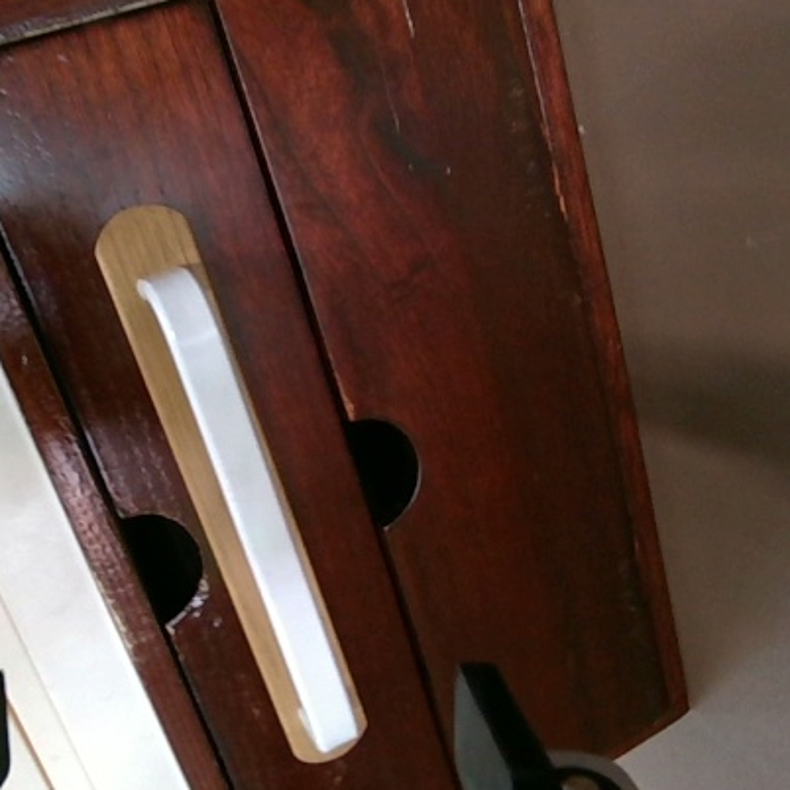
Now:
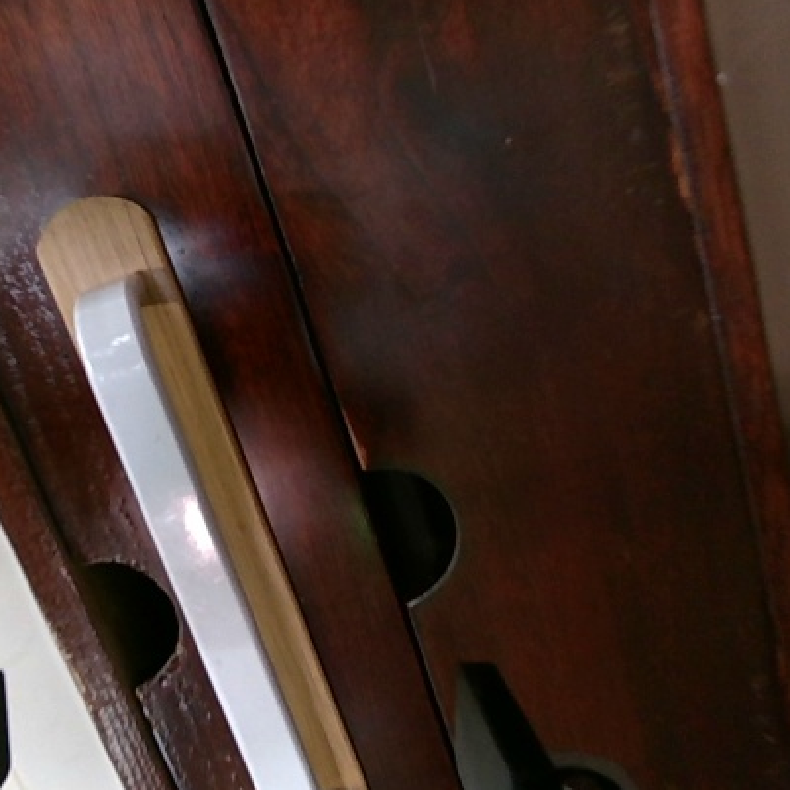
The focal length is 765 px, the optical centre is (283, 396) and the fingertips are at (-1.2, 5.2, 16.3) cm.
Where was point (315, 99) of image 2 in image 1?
[314, 133]
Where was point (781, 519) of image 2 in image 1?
[630, 444]
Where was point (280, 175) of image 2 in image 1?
[289, 191]
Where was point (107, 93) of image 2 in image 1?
[152, 122]
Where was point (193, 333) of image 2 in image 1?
[221, 315]
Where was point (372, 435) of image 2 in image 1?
[357, 393]
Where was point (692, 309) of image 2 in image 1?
[570, 292]
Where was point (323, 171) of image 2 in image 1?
[320, 188]
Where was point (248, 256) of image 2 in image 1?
[261, 254]
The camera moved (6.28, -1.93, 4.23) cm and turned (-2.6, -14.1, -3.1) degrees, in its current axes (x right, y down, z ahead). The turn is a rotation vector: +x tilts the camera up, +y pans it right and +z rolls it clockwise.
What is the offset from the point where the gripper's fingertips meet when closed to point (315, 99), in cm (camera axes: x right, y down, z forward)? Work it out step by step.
Same point in image 1: (314, 133)
Lens distortion: small
Corrected for the turn = (314, 133) rotated by (2.6, 14.1, 3.1) degrees = (527, 88)
Parallax in x = 527 − 315 = 212 px
Pixels from centre = 527 − 283 = 244 px
Depth = (focal length × move right − pixels from centre × move ahead) / parallax = (765 × 6.28 − 244 × 4.23) / 212 = (4804.2 − 1032.12) / 212 = 3772.08 / 212 = 17.8 cm
Right of the camera = (x − centre x) × depth / focal length = (315 − 283) × 17.8 / 765 = 0.7 cm
Down from the camera = (y − centre y) × depth / focal length = (99 − 396) × 17.8 / 765 = -6.9 cm
From the fingertips = (right, down, depth) − fingertips = (0.7, -6.9, 17.8) − (-1.2, 5.2, 16.3) = (1.9, -12.1, 1.5) cm
Between the fingers? no
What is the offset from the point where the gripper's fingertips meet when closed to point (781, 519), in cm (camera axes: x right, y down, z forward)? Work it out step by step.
Same point in image 1: (630, 444)
Lens distortion: small
Corrected for the turn = (630, 444) rotated by (2.6, 14.1, 3.1) degrees = (887, 441)
Parallax in x = 887 − 781 = 106 px
Pixels from centre = 887 − 283 = 604 px
Depth = (focal length × move right − pixels from centre × move ahead) / parallax = (765 × 6.28 − 604 × 4.23) / 106 = (4804.2 − 2554.92) / 106 = 2249.28 / 106 = 21.2 cm
Right of the camera = (x − centre x) × depth / focal length = (781 − 283) × 21.2 / 765 = 13.8 cm
Down from the camera = (y − centre y) × depth / focal length = (519 − 396) × 21.2 / 765 = 3.4 cm
From the fingertips = (right, down, depth) − fingertips = (13.8, 3.4, 21.2) − (-1.2, 5.2, 16.3) = (15.0, -1.8, 4.9) cm
Between the fingers? no
